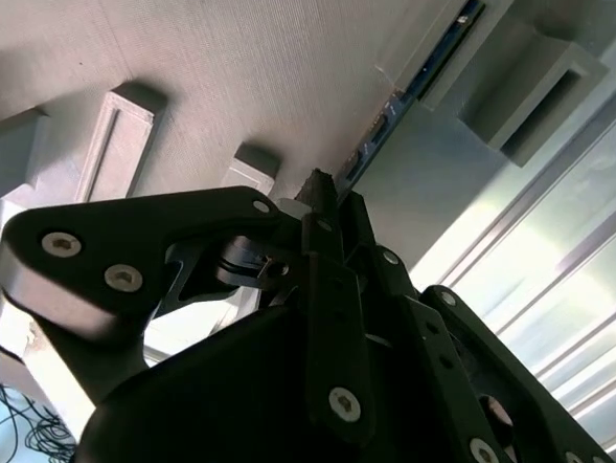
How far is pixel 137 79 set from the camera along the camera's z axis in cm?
14.6

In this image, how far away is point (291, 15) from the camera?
0.134m

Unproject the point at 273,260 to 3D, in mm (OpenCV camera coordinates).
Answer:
(-9, 7, 108)

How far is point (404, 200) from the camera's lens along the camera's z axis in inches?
6.61

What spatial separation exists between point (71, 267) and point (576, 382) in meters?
0.253

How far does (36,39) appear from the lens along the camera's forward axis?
14.0 centimetres

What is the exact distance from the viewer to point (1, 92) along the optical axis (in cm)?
15.0

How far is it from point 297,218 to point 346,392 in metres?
0.066

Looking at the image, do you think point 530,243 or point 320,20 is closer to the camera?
point 320,20

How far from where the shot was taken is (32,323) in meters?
0.069

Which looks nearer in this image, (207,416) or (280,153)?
(207,416)

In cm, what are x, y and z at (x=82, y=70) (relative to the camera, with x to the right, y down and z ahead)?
(-8.1, -5.7, 14.5)

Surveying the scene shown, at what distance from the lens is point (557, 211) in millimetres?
173

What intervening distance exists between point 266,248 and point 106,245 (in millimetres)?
40

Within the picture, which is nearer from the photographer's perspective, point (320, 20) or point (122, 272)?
point (122, 272)

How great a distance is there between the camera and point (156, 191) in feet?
0.554

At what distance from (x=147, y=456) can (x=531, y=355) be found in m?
0.216

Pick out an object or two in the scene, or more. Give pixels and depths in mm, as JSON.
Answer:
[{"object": "ram", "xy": [380, 134], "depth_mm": 131}]
